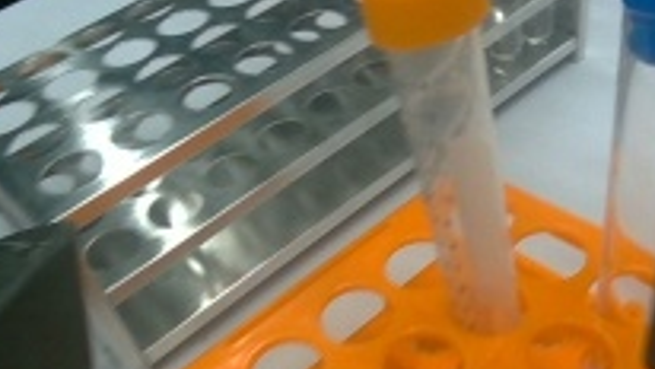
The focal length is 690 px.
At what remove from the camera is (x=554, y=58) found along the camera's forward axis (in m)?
0.311

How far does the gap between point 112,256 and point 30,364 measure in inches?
5.23

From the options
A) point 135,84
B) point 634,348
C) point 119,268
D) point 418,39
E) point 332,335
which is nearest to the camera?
point 418,39

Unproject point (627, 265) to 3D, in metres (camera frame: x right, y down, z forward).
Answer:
(0.066, 0.018, 0.152)

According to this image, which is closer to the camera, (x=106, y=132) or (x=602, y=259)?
(x=602, y=259)

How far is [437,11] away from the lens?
0.113m

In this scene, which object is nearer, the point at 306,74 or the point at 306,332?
the point at 306,332

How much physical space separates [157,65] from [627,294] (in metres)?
0.160

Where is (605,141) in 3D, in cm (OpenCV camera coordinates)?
(11.0, -1.7, 27.8)

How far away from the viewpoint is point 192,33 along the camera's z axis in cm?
24.5

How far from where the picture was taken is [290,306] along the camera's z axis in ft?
0.567

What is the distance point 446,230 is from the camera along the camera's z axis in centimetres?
14.3

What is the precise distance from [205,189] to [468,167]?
4.37 inches

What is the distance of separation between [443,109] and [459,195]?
2.0 cm

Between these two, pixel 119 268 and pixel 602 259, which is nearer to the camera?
pixel 602 259

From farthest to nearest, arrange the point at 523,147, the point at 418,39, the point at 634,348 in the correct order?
the point at 523,147 > the point at 634,348 > the point at 418,39

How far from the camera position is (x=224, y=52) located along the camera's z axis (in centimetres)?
23.2

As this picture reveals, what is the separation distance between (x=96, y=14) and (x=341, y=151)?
0.286 metres

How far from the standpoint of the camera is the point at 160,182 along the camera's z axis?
224 mm

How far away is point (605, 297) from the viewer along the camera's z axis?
0.155 metres

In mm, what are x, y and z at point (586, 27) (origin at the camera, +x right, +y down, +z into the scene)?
(115, -69, 317)

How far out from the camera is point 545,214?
0.599ft
